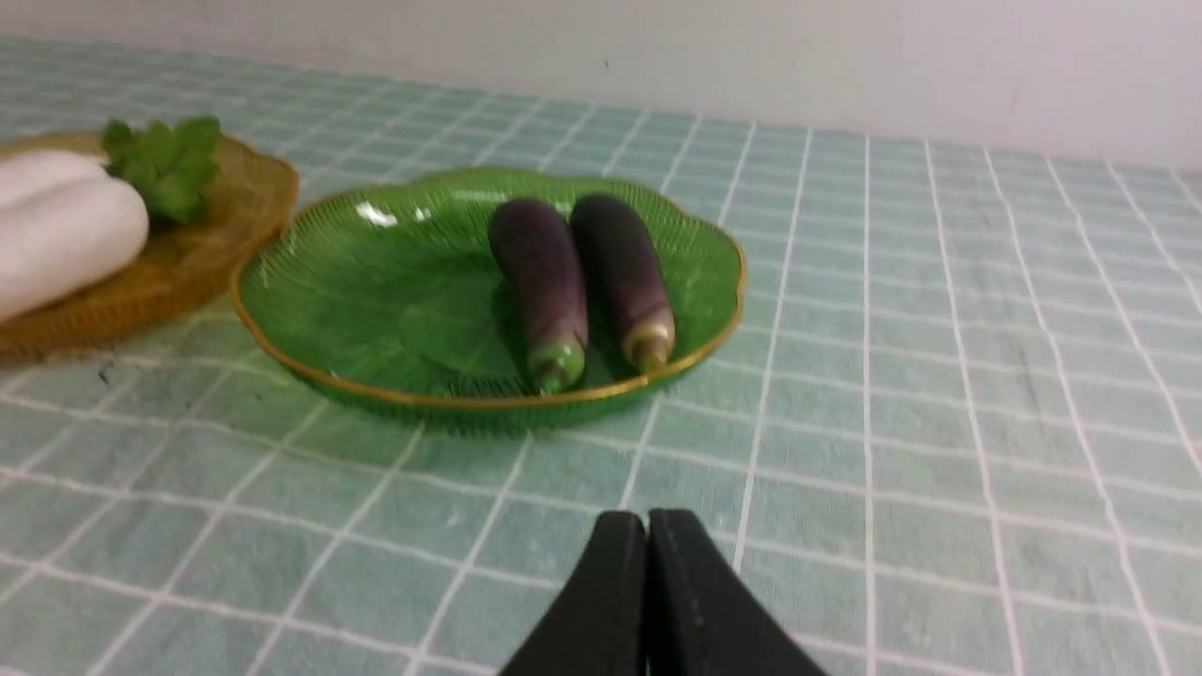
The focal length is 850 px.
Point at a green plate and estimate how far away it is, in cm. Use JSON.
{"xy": [373, 301], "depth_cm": 46.7}
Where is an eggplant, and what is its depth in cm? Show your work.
Position in the image: (536, 256)
Edges: (516, 302), (583, 281)
Size in the image = √((583 - 516)² + (302 - 281)²) = 70 px
Physical size ≈ 3.5 cm
Depth = focal length × physical size / size in the image = 850 × 3.5 / 70 = 42.5 cm
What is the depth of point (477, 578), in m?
0.309
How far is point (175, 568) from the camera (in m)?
0.305
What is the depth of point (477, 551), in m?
0.321
